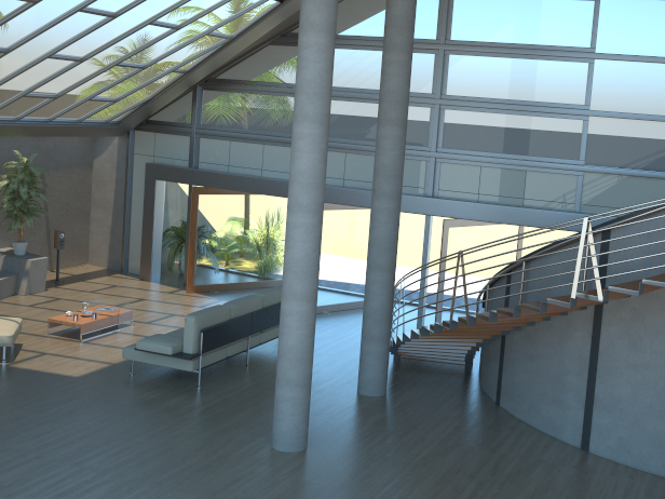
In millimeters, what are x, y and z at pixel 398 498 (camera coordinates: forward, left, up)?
(9210, -638, -2367)

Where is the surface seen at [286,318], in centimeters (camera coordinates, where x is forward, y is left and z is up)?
(1010, 47, -71)

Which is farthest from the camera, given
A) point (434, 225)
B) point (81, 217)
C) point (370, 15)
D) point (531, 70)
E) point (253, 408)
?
point (434, 225)

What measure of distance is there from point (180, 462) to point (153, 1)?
6.61 m

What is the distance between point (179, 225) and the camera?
69.8 ft

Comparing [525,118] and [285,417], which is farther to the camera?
[525,118]

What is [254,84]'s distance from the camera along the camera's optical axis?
17.4 meters

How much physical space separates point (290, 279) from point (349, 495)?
225 centimetres

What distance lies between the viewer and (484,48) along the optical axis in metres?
15.2

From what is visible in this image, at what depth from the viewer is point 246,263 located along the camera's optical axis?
18.7 meters

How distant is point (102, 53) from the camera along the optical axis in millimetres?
14563

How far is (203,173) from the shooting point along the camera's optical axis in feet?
58.5

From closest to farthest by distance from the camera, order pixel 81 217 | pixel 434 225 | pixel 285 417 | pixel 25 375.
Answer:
pixel 285 417 < pixel 25 375 < pixel 81 217 < pixel 434 225

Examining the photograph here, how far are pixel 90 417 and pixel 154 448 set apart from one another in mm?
1227

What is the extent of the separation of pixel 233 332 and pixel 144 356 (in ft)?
3.92

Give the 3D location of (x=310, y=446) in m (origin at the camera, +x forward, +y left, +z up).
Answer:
(10.47, 0.23, -2.12)

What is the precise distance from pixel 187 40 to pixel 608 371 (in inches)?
341

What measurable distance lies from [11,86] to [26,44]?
1564 mm

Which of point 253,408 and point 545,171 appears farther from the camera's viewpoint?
point 545,171

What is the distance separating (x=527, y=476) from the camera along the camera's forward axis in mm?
9908

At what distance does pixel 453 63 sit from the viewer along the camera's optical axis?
15529 millimetres

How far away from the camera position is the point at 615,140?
1471cm

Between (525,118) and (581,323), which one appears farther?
(525,118)
